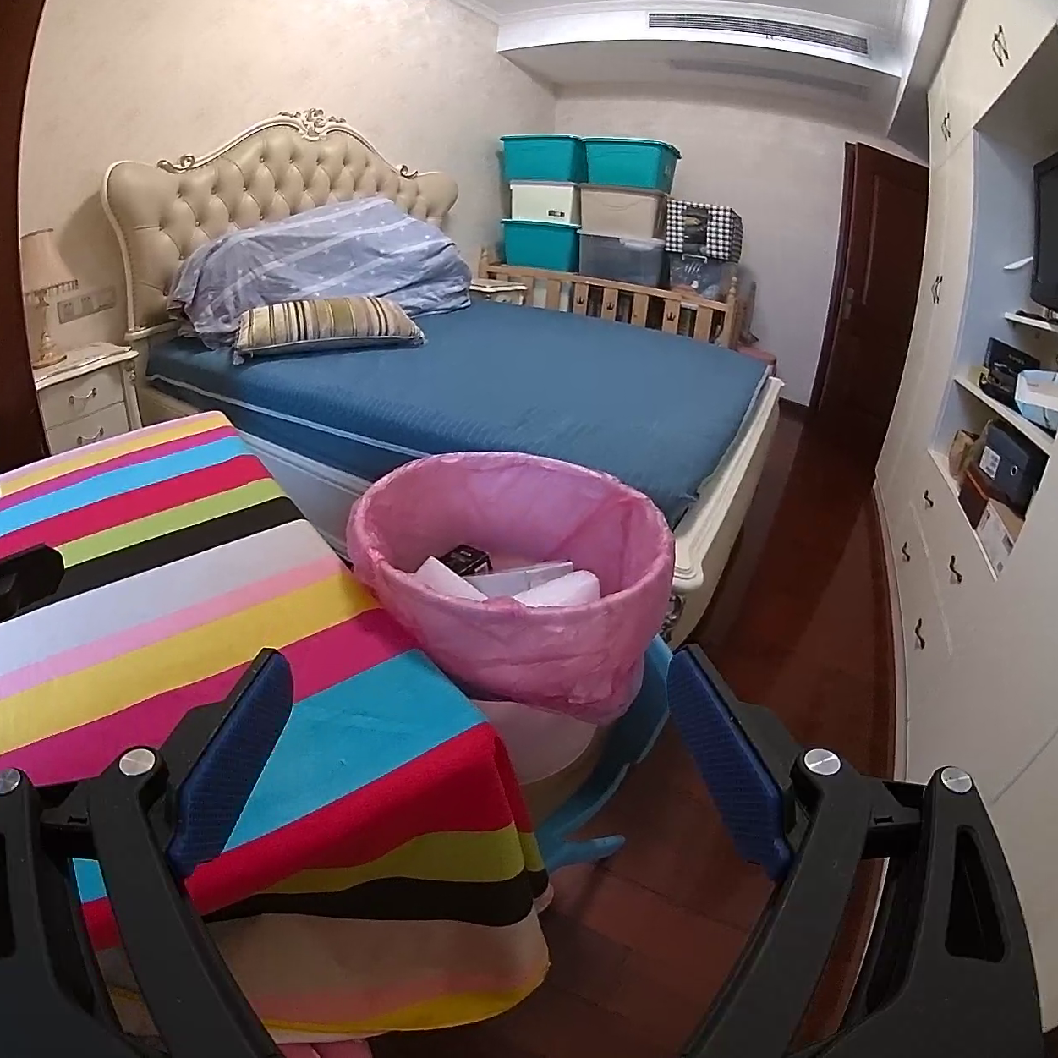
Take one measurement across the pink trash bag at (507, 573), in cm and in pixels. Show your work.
Actual span ≈ 21.7 cm
Edges: (347, 531), (665, 615)
Span in the image = sqrt((665 - 347)^2 + (615 - 531)^2) = 329 px
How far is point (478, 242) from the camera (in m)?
3.202
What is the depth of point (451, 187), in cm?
266.8
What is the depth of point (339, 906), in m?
0.236
